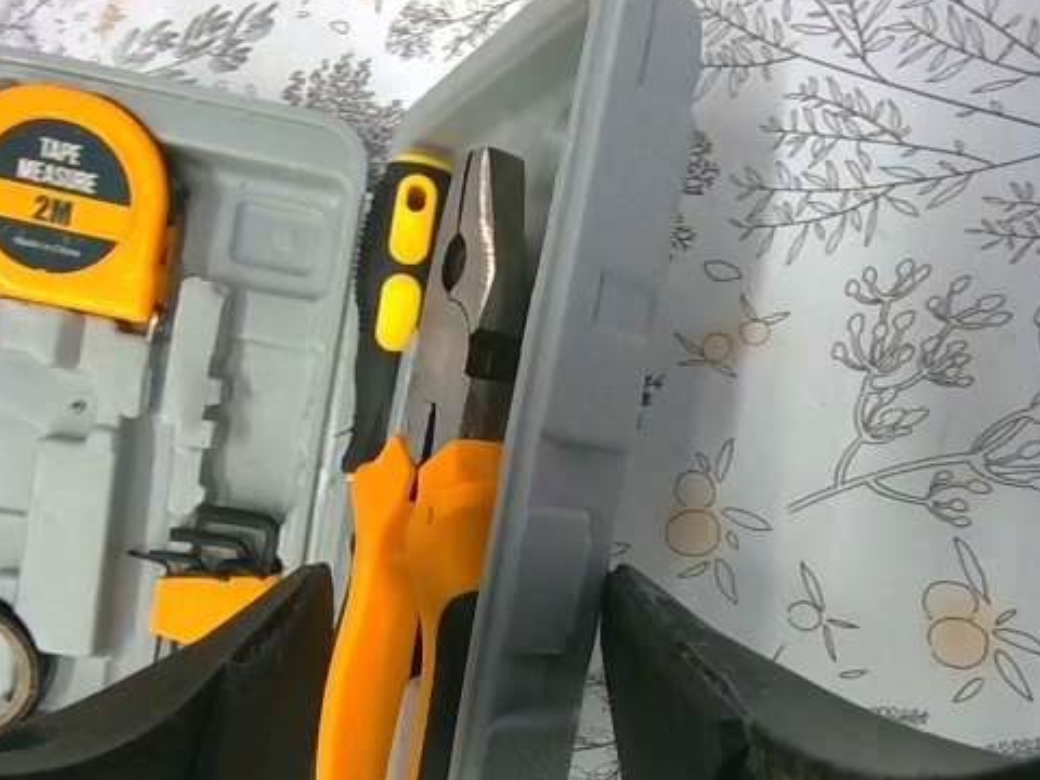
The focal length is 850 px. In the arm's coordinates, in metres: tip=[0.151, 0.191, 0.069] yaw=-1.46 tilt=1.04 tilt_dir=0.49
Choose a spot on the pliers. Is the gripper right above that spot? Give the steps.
Pliers: pixel (425, 495)
Spot straight below the gripper: (465, 588)
Error right in the picture ≈ -0.006 m
Error up in the picture ≈ 0.017 m
Picture right, in the arm's axes = (cos(yaw), sin(yaw)) = (cos(-1.46), sin(-1.46)) = (0.111, -0.994)
Picture up, in the arm's axes = (-sin(yaw), cos(yaw)) = (0.994, 0.111)
Move = error right * picture right + error up * picture up = -0.006 * (0.111, -0.994) + 0.017 * (0.994, 0.111) = (0.016, 0.008) m
Target = tip + move = (0.151, 0.191) + (0.016, 0.008) = (0.167, 0.199) m
Distance to move = sqrt(0.016^2 + 0.008^2) = 0.018 m
Lined up (within 0.02 m)? 0.018 < 0.02, so yes
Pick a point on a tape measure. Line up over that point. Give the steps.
Tape measure: pixel (59, 200)
Spot straight below the gripper: (465, 588)
Error right in the picture ≈ -0.124 m
Error up in the picture ≈ 0.096 m
Picture right, in the arm's axes = (cos(yaw), sin(yaw)) = (cos(-1.46), sin(-1.46)) = (0.111, -0.994)
Picture up, in the arm's axes = (-sin(yaw), cos(yaw)) = (0.994, 0.111)
Move = error right * picture right + error up * picture up = -0.124 * (0.111, -0.994) + 0.096 * (0.994, 0.111) = (0.082, 0.134) m
Target = tip + move = (0.151, 0.191) + (0.082, 0.134) = (0.233, 0.325) m
Distance to move = sqrt(0.082^2 + 0.134^2) = 0.157 m
Lined up before the move (within 0.02 m)? 0.157 >= 0.02, so no
